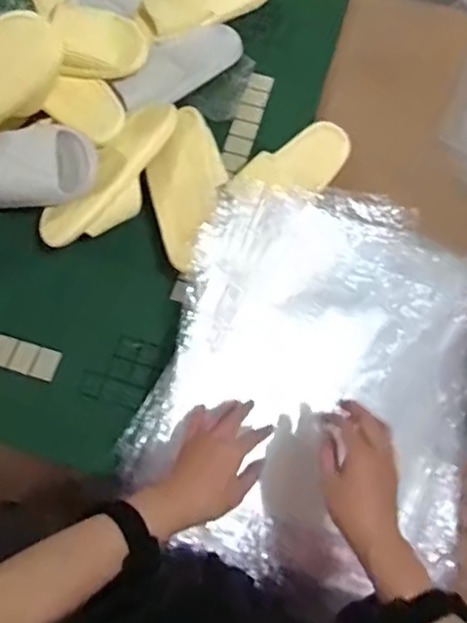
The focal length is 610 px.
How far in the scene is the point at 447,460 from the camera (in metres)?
0.69

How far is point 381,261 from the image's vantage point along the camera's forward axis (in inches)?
29.87

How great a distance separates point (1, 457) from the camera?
0.75 metres

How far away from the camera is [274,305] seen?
0.73 metres

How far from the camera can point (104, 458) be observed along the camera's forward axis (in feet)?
2.48

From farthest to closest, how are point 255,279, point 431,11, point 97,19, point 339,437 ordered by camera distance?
point 431,11, point 97,19, point 255,279, point 339,437

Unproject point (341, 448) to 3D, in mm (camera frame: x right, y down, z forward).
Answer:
(101, 127, 582)

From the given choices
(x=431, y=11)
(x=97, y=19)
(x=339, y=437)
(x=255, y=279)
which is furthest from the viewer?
(x=431, y=11)

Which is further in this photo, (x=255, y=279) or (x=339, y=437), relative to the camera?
(x=255, y=279)

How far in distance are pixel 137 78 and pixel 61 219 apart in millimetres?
233

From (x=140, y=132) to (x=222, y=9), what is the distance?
289mm

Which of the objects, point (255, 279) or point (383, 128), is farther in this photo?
point (383, 128)

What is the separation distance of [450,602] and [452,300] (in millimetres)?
355

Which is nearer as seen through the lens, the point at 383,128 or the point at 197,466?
the point at 197,466

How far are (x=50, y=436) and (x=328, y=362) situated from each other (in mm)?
350

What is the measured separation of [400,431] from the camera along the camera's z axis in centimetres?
70.6

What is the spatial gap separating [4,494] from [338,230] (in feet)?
1.70

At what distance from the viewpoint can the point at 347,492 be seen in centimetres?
57.0

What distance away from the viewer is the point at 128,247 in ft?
2.61

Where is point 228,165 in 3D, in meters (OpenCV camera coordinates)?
(-0.007, -0.210, 0.852)

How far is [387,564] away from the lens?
0.53 meters

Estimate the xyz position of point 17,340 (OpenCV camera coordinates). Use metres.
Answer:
(-0.277, 0.036, 0.779)

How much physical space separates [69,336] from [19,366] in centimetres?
7.0
